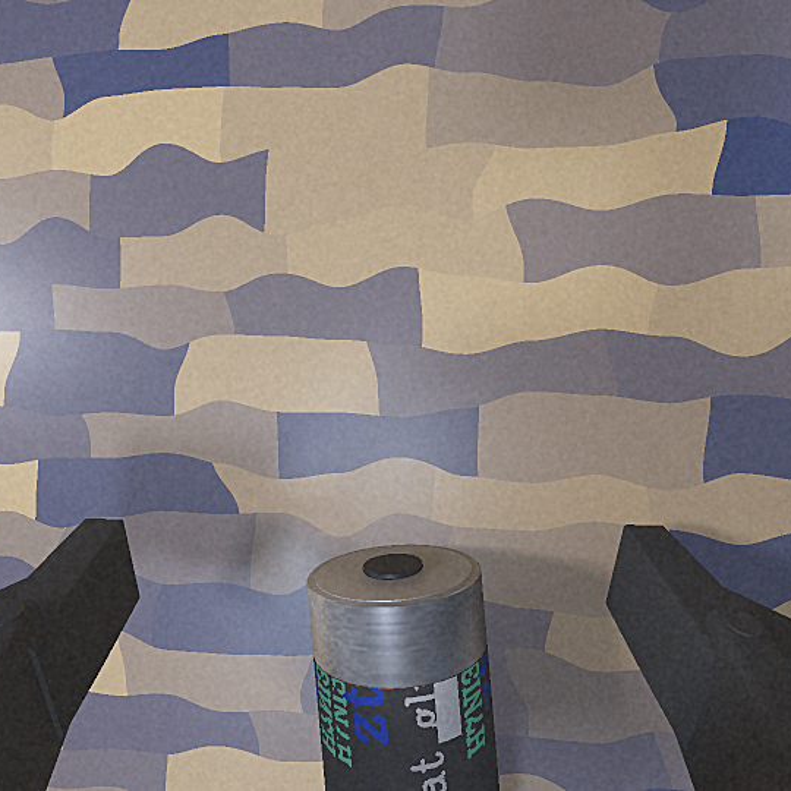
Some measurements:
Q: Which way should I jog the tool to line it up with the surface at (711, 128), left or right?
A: Right
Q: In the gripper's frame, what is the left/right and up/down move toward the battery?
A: Right by 0.5 cm, down by 0.1 cm
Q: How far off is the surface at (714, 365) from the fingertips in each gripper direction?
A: Right by 6.9 cm, up by 3.6 cm, forward by 1.8 cm
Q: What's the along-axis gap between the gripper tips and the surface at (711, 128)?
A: 3.6 cm
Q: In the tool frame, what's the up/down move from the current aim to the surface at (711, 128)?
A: Up by 8.0 cm
